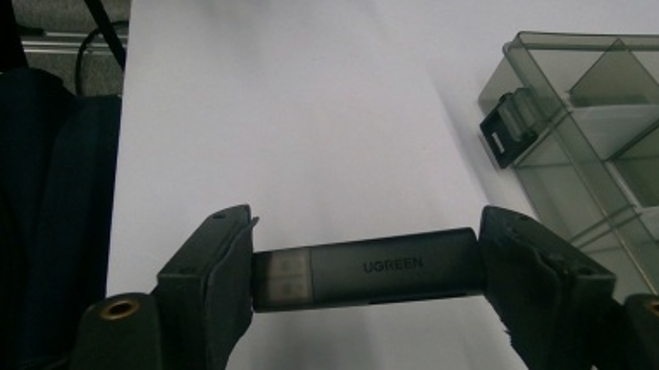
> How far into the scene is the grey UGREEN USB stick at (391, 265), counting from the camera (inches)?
Approx. 3.4 inches.
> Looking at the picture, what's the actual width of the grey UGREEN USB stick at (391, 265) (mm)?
Approx. 14 millimeters.
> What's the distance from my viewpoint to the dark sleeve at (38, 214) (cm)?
Approx. 20.1 centimeters.
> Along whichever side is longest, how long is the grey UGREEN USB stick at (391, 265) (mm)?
Approx. 52 millimeters.
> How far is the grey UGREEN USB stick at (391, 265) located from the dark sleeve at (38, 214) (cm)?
Approx. 20.8 centimeters.
